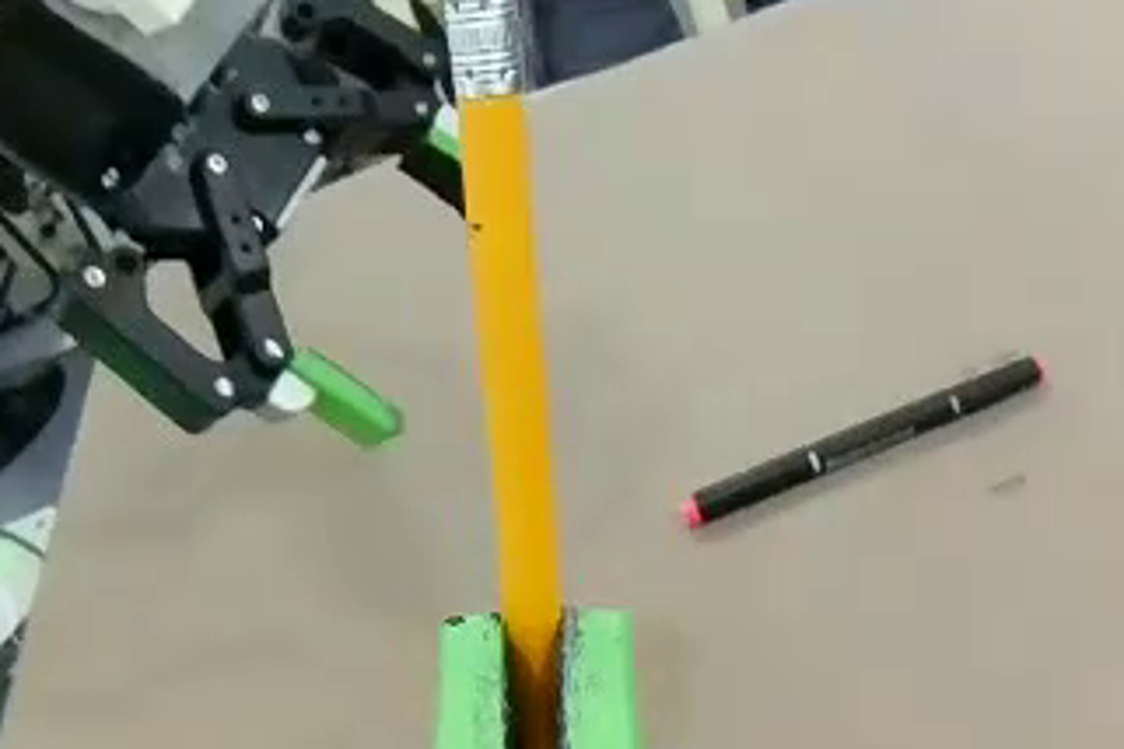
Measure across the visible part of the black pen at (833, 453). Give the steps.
Real size ≈ 13.1 cm
Opposite edges: (686, 514), (1042, 367)
Size in the image = √((1042 − 686)² + (514 − 367)²) = 385 px
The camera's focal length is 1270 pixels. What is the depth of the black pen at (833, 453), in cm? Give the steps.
Distance = focal length × real size / size in the image = 1270 × 13.1 / 385 = 43.2 cm
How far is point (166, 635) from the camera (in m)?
0.494
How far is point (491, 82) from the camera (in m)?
0.124
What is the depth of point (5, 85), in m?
0.324
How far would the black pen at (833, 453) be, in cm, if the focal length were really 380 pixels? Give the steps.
Distance = focal length × real size / size in the image = 380 × 13.1 / 385 = 12.9 cm
